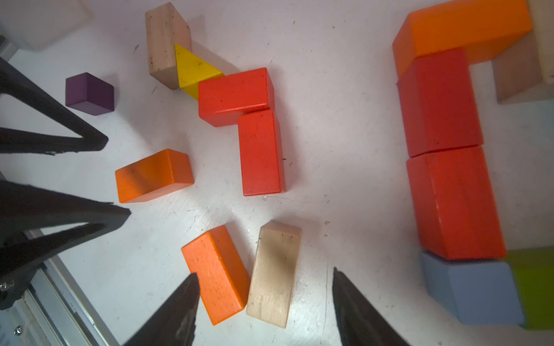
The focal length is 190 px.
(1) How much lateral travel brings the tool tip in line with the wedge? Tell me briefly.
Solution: Just about 67 millimeters to the left.
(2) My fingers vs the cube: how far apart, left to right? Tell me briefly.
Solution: About 187 millimeters to the left.
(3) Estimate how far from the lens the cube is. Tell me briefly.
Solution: Around 200 millimeters.
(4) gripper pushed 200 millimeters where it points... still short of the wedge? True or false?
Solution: false
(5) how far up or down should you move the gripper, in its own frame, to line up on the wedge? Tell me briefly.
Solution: Should be 87 millimeters up.
